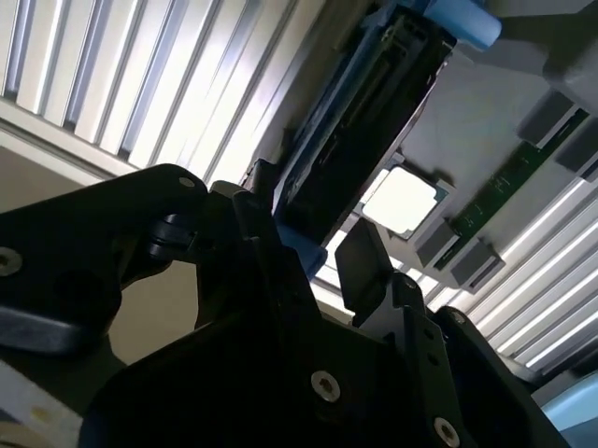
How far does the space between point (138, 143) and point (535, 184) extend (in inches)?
11.36

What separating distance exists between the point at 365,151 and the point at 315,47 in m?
0.15

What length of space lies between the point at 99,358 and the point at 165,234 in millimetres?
38

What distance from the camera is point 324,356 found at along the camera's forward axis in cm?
7.2

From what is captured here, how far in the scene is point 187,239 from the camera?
101 millimetres

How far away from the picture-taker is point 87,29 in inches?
9.24

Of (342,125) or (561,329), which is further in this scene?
(561,329)

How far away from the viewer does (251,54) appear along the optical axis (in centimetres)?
23.7

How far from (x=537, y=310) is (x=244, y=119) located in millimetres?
305

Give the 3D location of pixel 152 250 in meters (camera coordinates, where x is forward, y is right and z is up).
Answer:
(0.096, -0.038, -0.007)

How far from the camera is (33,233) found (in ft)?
0.23

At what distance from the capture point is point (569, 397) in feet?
1.09

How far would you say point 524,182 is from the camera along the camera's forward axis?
0.779ft

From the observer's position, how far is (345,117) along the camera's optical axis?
0.10 meters

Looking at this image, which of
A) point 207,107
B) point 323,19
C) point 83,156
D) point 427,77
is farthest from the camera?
point 83,156

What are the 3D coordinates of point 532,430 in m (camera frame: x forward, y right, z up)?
(0.079, 0.051, -0.045)

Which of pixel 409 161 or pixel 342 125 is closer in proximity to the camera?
pixel 342 125
